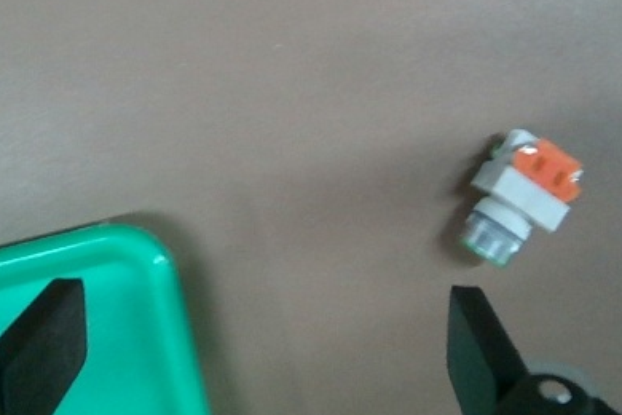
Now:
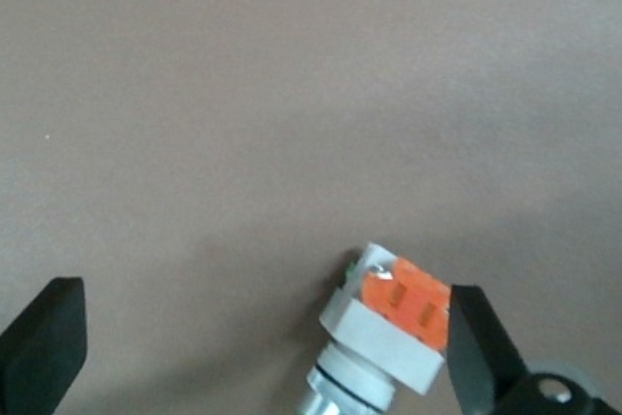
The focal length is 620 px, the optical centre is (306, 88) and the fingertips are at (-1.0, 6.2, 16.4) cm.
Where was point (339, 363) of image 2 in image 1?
[495, 209]
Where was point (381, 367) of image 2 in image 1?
[526, 212]
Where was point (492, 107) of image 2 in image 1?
[607, 30]
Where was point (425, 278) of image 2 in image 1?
[558, 153]
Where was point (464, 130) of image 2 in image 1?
[585, 47]
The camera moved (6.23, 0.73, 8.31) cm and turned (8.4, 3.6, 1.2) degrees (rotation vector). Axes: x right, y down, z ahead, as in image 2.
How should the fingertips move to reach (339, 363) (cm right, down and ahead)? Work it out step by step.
In image 1: (495, 209)
Lens distortion: small
Without the rotation = (495, 209) rotated by (-8.4, -3.6, -1.2) degrees = (463, 300)
Shift in x = 463 − 339 = 124 px
Pixels from centre = 463 − 306 = 157 px
Depth = (focal length × move right − pixels from centre × move ahead) / shift = (620 × 6.23 − 157 × 8.31) / 124 = (3862.6 − 1304.67) / 124 = 2557.93 / 124 = 20.6 cm
Right of the camera = (x − centre x) × depth / focal length = (339 − 306) × 20.6 / 620 = 1.1 cm
Down from the camera = (y − centre y) × depth / focal length = (363 − 88) × 20.6 / 620 = 9.1 cm
From the fingertips = (right, down, depth) − fingertips = (1.1, 9.1, 20.6) − (-1.0, 6.2, 16.4) = (2.1, 2.9, 4.2) cm
Between the fingers? no
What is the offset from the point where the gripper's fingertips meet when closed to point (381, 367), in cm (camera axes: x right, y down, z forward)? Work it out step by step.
In image 1: (526, 212)
Lens distortion: small
Without the rotation = (526, 212) rotated by (-8.4, -3.6, -1.2) degrees = (494, 302)
Shift in x = 494 − 381 = 113 px
Pixels from centre = 494 − 306 = 188 px
Depth = (focal length × move right − pixels from centre × move ahead) / shift = (620 × 6.23 − 188 × 8.31) / 113 = (3862.6 − 1562.28) / 113 = 2300.32 / 113 = 20.4 cm
Right of the camera = (x − centre x) × depth / focal length = (381 − 306) × 20.4 / 620 = 2.5 cm
Down from the camera = (y − centre y) × depth / focal length = (367 − 88) × 20.4 / 620 = 9.2 cm
From the fingertips = (right, down, depth) − fingertips = (2.5, 9.2, 20.4) − (-1.0, 6.2, 16.4) = (3.5, 3.0, 4.0) cm
Between the fingers? no
